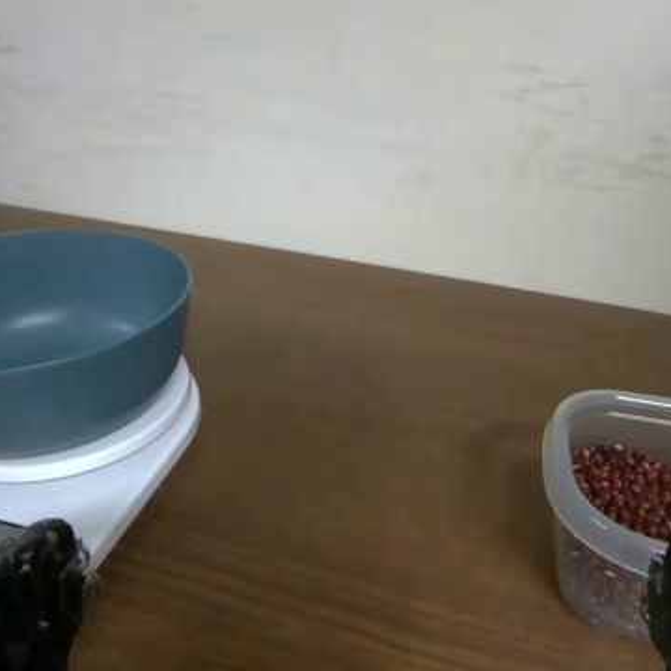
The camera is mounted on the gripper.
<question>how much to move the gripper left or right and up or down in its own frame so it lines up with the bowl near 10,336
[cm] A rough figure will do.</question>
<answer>Move 23 cm left and 9 cm down.</answer>
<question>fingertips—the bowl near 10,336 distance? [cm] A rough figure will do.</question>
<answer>About 37 cm from the bowl near 10,336.</answer>
